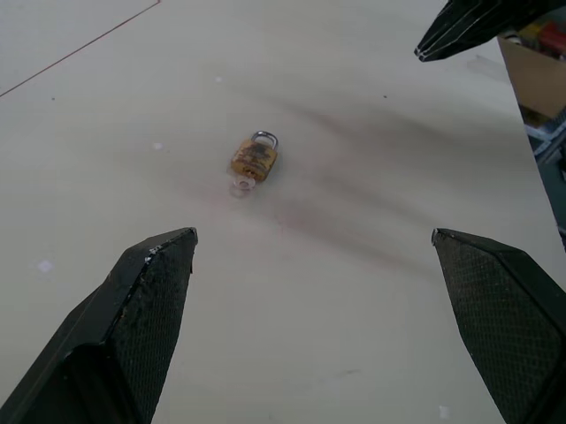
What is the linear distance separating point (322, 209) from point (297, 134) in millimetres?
67

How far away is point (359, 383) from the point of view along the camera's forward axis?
0.138 metres

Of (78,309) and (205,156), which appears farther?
(205,156)

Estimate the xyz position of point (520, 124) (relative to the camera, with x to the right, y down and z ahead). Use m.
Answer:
(0.223, -0.084, 0.324)

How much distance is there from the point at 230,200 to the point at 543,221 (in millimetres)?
217

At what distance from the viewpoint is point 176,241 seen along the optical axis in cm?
8.5

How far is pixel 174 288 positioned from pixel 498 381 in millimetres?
73

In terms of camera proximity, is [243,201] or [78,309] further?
[243,201]

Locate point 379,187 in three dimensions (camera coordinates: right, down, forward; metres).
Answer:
(0.061, -0.017, 0.221)

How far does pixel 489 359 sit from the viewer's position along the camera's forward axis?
74 mm

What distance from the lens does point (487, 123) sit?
311mm

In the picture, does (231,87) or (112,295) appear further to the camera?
(231,87)

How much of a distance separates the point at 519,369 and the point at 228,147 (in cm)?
18.7

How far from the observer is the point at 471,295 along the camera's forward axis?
0.081 m

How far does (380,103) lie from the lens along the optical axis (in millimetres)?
288

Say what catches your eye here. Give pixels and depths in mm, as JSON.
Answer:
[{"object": "key", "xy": [243, 185], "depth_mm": 200}]

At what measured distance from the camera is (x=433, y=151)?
0.260 metres

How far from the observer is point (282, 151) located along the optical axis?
0.740ft
